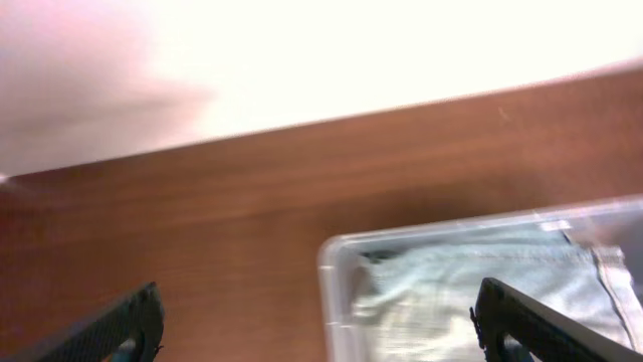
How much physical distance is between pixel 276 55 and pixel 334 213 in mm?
245

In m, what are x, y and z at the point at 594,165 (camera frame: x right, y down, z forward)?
(0.411, -0.025, 0.490)

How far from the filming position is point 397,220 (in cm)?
49.9

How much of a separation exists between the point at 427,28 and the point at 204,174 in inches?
16.44

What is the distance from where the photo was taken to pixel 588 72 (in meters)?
0.545

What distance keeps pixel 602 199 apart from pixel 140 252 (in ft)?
2.357

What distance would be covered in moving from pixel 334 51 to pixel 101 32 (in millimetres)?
266

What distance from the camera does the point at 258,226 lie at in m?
0.524

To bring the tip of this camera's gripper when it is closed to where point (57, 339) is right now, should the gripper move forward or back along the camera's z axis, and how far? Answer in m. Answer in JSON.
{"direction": "back", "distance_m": 0.033}

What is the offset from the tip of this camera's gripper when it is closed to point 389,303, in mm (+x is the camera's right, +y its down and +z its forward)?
(77, 108, 285)

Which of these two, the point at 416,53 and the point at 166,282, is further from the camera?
the point at 166,282

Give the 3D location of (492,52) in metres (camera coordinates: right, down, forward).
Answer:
(0.246, -0.188, 0.471)

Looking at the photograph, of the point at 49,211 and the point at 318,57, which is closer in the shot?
the point at 318,57

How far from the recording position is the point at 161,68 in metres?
0.414

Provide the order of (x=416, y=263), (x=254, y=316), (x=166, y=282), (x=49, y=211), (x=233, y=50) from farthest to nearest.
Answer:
(x=49, y=211) → (x=166, y=282) → (x=254, y=316) → (x=233, y=50) → (x=416, y=263)

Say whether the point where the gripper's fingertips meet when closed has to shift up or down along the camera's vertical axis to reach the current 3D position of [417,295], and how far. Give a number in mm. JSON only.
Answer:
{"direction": "down", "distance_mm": 96}

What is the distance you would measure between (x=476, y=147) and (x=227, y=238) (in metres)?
0.427

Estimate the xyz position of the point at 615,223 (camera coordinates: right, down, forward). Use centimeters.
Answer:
(33.8, 4.8, 37.5)

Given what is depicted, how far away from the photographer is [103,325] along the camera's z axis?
70 millimetres

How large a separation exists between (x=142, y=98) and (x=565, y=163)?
638mm

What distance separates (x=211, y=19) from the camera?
13.95 inches

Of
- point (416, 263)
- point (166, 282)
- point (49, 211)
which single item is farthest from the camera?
point (49, 211)

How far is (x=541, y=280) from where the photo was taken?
349 mm

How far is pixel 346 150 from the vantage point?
0.553 m

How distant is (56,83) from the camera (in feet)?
1.361

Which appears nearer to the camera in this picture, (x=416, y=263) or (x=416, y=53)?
(x=416, y=263)

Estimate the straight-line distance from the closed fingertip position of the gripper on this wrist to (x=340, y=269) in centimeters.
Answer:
28.2
